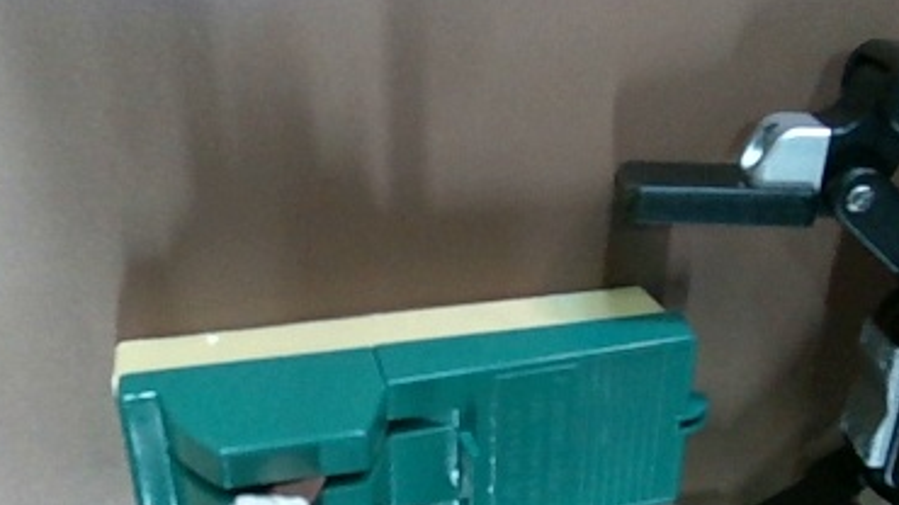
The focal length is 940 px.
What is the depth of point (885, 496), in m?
0.22
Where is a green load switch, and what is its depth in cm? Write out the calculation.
Location: (450, 426)
Edges: (137, 484), (698, 424)
Size in the image = √((698 - 137)² + (484 - 424)²) = 564 px
Physical size ≈ 11.9 cm
Depth = focal length · physical size / size in the image = 940 · 11.9 / 564 = 19.8 cm
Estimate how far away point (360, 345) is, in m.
0.20
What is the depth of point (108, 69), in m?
0.17
